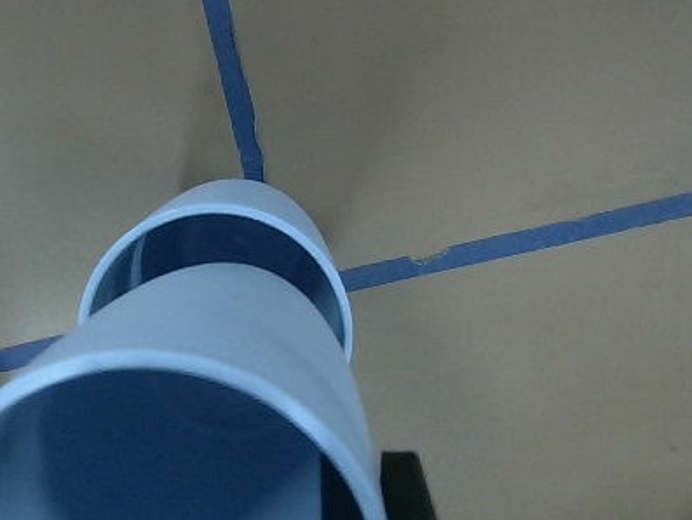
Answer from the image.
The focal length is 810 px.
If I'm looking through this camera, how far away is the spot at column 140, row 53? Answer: 30.6 cm
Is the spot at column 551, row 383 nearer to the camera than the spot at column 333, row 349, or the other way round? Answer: the spot at column 333, row 349
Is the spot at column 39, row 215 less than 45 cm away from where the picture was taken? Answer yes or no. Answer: yes
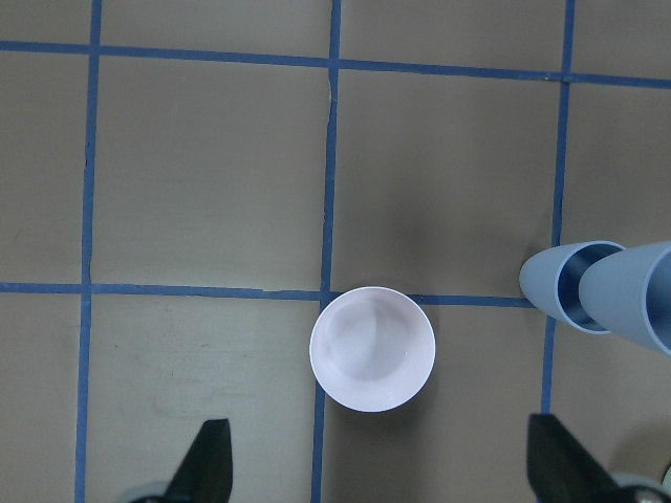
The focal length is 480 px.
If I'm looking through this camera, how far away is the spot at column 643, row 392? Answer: 52.3 cm
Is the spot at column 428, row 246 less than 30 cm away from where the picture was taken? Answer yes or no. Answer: no
